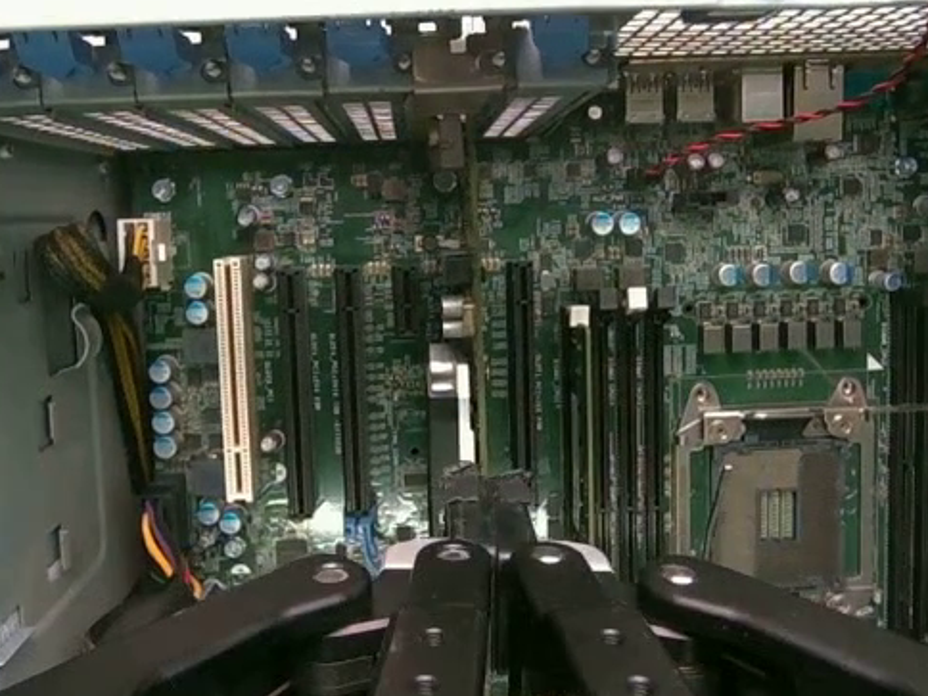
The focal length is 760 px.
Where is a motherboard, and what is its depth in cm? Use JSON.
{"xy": [386, 244], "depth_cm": 27.2}
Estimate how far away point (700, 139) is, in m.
0.27
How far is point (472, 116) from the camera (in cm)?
20.1
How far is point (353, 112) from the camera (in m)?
0.19
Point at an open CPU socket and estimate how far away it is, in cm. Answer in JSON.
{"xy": [779, 499], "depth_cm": 28.1}
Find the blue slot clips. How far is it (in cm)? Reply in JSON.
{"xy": [160, 52], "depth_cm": 14.9}
